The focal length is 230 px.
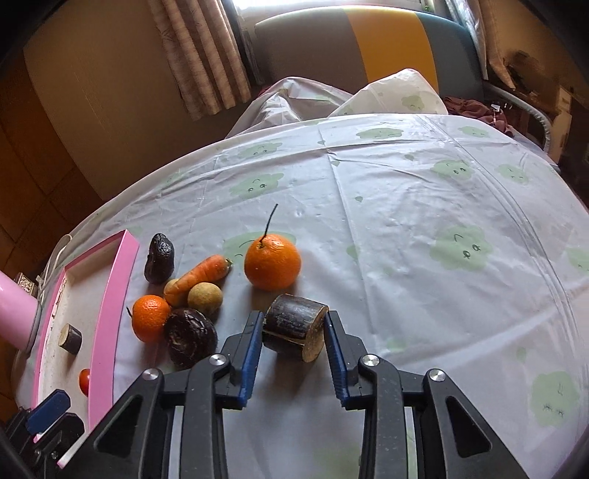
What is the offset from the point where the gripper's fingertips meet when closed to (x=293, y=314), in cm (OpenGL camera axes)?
(-0.1, 0.8, 1.8)

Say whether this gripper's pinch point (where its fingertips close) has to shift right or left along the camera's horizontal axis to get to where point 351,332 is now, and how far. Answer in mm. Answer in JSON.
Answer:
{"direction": "right", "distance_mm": 35}

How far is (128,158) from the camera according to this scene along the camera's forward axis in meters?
1.06

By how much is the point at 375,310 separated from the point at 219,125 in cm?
119.0

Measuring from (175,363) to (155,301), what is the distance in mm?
51

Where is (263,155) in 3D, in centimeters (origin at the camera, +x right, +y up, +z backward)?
(-4.3, 14.6, -29.9)

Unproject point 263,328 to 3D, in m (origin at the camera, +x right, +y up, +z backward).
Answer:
(-0.015, -0.037, -0.112)

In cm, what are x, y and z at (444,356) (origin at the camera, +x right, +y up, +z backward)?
(9.2, -6.0, -10.5)

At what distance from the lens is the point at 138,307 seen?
14.1 centimetres

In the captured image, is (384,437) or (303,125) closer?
(384,437)

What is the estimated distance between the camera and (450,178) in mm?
193

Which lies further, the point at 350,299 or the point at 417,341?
the point at 350,299

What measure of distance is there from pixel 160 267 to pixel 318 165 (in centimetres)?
20.5

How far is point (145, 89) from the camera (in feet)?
2.48

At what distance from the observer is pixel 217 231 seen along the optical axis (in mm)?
224

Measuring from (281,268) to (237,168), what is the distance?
8.16 inches

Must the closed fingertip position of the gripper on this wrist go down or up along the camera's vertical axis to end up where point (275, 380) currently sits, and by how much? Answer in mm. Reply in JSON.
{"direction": "down", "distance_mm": 39}

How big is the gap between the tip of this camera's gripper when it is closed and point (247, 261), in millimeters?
53

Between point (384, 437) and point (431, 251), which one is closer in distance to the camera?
point (384, 437)

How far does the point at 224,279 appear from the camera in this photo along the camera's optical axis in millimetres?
184

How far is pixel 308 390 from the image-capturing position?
0.12 m

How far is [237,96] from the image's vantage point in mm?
779

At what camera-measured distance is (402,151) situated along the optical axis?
23.7cm

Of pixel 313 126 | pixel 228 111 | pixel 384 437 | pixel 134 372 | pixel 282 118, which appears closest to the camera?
pixel 384 437

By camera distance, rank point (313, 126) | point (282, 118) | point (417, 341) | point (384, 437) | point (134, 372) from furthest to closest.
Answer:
point (282, 118) > point (313, 126) > point (134, 372) > point (417, 341) > point (384, 437)

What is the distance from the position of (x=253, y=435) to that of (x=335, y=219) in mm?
178

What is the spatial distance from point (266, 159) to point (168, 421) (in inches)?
11.96
